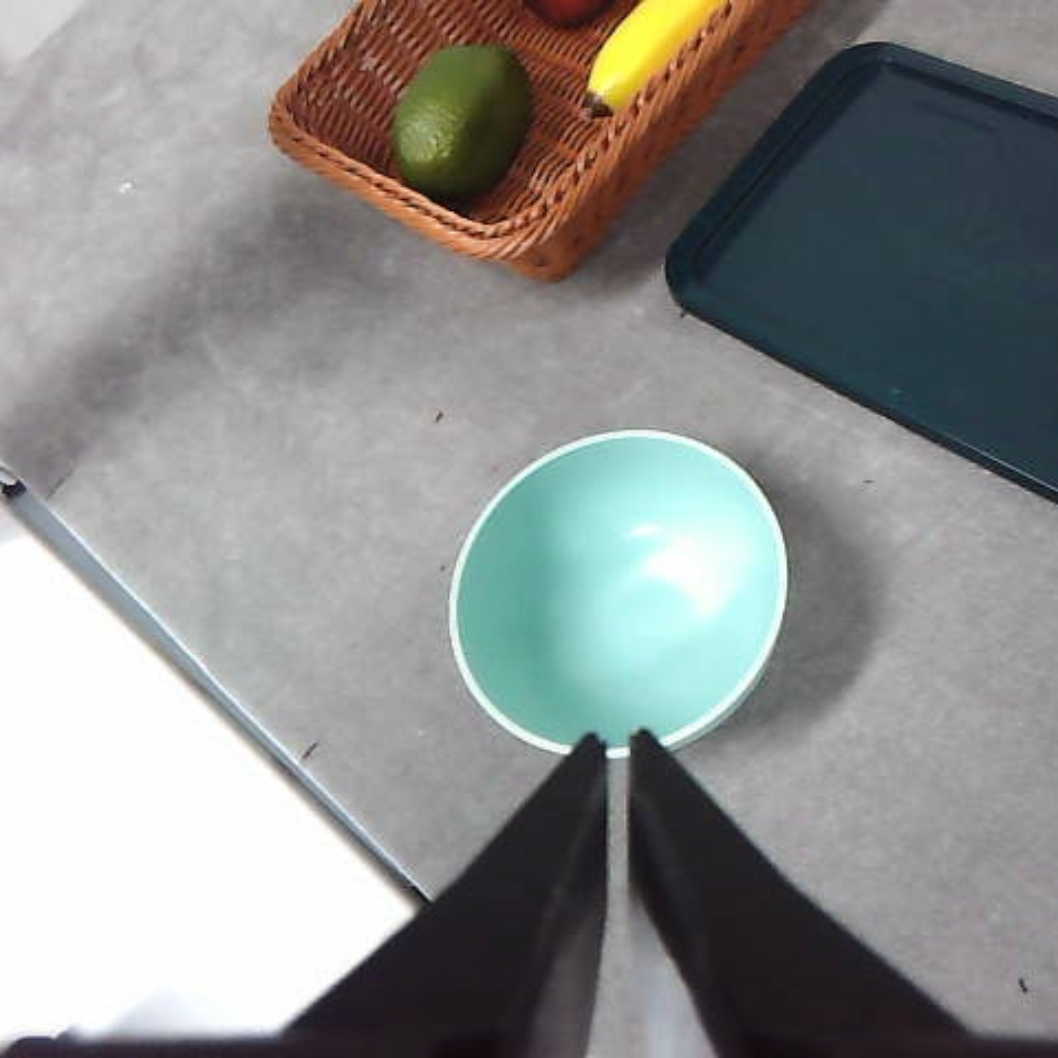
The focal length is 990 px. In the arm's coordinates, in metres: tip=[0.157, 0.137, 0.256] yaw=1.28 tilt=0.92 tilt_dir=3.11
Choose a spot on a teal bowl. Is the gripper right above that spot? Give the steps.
Teal bowl: at (618, 605)
Where the gripper would land: (843, 958)
Error right in the picture: about -0.073 m
Error up in the picture: about 0.128 m
Picture right, in the arm's axes = (cos(yaw), sin(yaw)) = (cos(1.28), sin(1.28)) = (0.287, 0.958)
Picture up, in the arm's axes = (-sin(yaw), cos(yaw)) = (-0.958, 0.287)
Move = error right * picture right + error up * picture up = -0.073 * (0.287, 0.958) + 0.128 * (-0.958, 0.287) = (-0.144, -0.033) m
Goal = tip + move = (0.157, 0.137) + (-0.144, -0.033) = (0.013, 0.104) m
Distance to move = sqrt((-0.144)^2 + (-0.033)^2) = 0.148 m
Lined up (within 0.02 m)? 0.148 >= 0.02, so no
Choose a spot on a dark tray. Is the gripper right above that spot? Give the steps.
Dark tray: at (1048, 281)
Where the gripper would land: (843, 958)
Error right in the picture: about 0.106 m
Error up in the picture: about 0.246 m
Picture right, in the arm's axes = (cos(yaw), sin(yaw)) = (cos(1.28), sin(1.28)) = (0.287, 0.958)
Picture up, in the arm's axes = (-sin(yaw), cos(yaw)) = (-0.958, 0.287)
Move = error right * picture right + error up * picture up = 0.106 * (0.287, 0.958) + 0.246 * (-0.958, 0.287) = (-0.205, 0.172) m
Goal = tip + move = (0.157, 0.137) + (-0.205, 0.172) = (-0.048, 0.309) m
Distance to move = sqrt((-0.205)^2 + 0.172^2) = 0.268 m
Lined up (within 0.02 m)? 0.268 >= 0.02, so no
